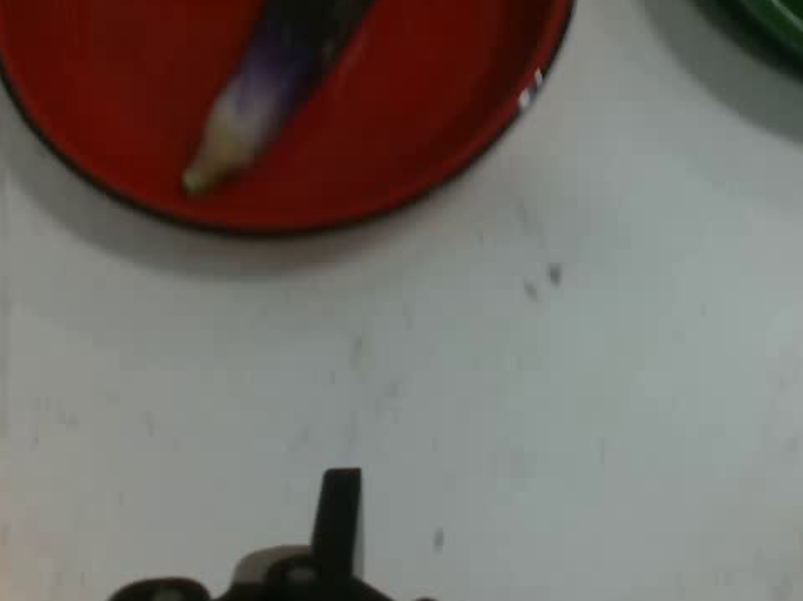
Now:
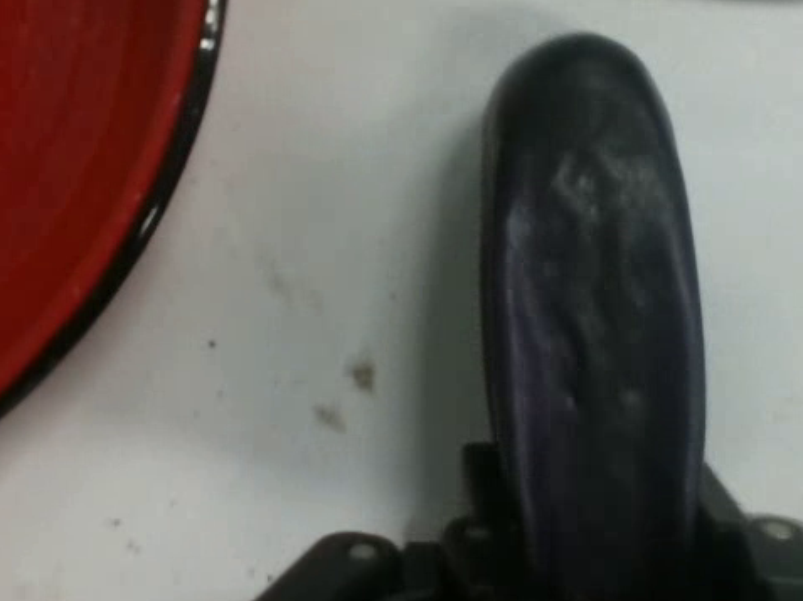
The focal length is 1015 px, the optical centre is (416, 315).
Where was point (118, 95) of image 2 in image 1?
[479, 98]
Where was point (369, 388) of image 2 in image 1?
[556, 282]
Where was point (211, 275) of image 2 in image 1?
[491, 202]
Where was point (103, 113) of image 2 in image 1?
[467, 105]
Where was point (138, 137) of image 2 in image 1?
[492, 114]
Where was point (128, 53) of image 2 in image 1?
[490, 80]
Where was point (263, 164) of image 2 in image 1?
[535, 155]
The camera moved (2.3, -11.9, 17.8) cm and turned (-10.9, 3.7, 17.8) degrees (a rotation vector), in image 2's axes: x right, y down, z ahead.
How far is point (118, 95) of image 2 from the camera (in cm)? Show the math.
In image 1: (479, 98)
Lens distortion: small
With the camera's turn undone = (479, 98) rotated by (10.9, -3.7, -17.8) degrees = (311, -111)
Disparity in y = -111 - 95 = -206 px
Pixels from centre = -111 - 315 = -426 px
Depth = (focal length * move down - pixels from centre * move ahead) / disparity = (1015 * (-11.9) - (-426) * 17.8) / (-206) = (-12078.5 - (-7582.8)) / (-206) = -4495.7 / (-206) = 21.8 cm
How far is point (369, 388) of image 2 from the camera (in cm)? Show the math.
In image 1: (556, 282)
Lens distortion: small
With the camera's turn undone = (556, 282) rotated by (10.9, -3.7, -17.8) degrees = (446, 57)
Disparity in y = 57 - 388 = -331 px
Pixels from centre = 57 - 315 = -258 px
Depth = (focal length * move down - pixels from centre * move ahead) / disparity = (1015 * (-11.9) - (-258) * 17.8) / (-331) = (-12078.5 - (-4592.4)) / (-331) = -7486.1 / (-331) = 22.6 cm
